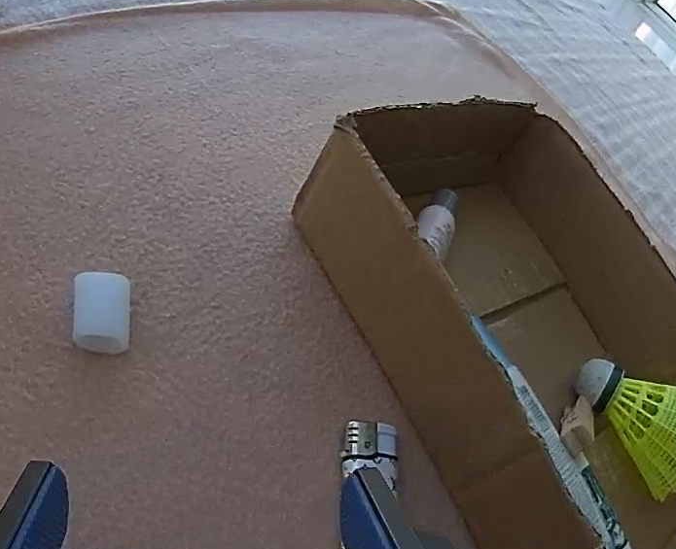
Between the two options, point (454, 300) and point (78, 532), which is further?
point (454, 300)

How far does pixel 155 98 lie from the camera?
30.2 cm

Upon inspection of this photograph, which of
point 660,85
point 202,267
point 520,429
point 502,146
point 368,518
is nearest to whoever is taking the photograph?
point 368,518

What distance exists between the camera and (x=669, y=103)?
2.633 ft

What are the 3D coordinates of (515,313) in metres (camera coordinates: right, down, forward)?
(0.097, 0.020, 0.316)

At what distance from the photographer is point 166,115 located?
298 mm

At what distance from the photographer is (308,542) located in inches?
7.93

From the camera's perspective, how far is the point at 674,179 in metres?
0.597

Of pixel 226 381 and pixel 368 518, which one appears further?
pixel 226 381

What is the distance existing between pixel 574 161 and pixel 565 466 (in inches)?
7.26

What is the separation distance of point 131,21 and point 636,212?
0.425 meters

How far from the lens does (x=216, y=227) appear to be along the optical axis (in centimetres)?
26.7

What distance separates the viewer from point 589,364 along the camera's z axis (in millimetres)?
294

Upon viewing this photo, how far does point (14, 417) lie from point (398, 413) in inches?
6.08

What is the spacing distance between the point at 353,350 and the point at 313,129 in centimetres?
14.3

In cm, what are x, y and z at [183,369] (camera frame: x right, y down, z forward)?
(-5.8, 3.6, 21.9)

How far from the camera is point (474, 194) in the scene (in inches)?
14.13

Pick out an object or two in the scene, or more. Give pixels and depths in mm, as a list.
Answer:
- lighter (369,450): 227 mm
- cardboard box (407,316): 235 mm
